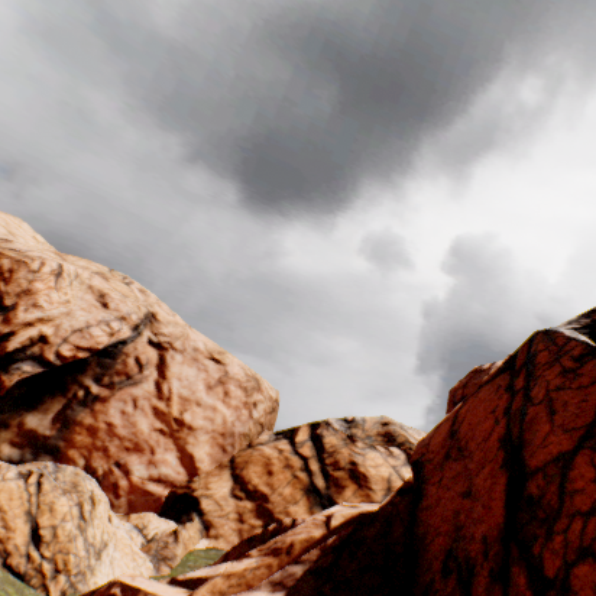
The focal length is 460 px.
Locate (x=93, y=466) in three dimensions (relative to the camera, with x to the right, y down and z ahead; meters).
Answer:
(-14.74, 12.24, 35.67)

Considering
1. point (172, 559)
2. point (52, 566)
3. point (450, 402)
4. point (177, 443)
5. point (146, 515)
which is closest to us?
point (450, 402)

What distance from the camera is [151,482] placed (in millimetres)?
36920

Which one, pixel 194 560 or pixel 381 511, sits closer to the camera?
pixel 381 511

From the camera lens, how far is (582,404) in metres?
9.84

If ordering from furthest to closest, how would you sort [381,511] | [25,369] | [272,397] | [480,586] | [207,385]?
[272,397] > [207,385] > [25,369] > [381,511] > [480,586]

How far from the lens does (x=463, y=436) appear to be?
1378 centimetres

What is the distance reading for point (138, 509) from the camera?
1418 inches

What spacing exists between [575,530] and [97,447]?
35.0m

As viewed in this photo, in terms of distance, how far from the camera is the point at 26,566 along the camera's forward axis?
2215cm

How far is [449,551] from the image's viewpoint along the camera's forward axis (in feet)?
37.7

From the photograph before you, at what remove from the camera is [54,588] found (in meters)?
22.0

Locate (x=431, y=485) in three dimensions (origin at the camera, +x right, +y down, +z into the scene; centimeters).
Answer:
(400, 552, 1364)

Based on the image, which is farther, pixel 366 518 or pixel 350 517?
pixel 350 517

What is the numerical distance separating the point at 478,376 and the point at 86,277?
33146 millimetres

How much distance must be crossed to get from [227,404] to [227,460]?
15.9ft

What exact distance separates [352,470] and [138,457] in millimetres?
16600

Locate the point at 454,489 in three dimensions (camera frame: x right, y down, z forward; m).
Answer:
(4.37, 5.28, 12.69)

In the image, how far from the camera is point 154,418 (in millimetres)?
38673

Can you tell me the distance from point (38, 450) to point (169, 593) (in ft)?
76.2

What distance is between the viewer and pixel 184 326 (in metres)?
44.4

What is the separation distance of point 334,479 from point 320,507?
260 centimetres

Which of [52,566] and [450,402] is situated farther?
[52,566]
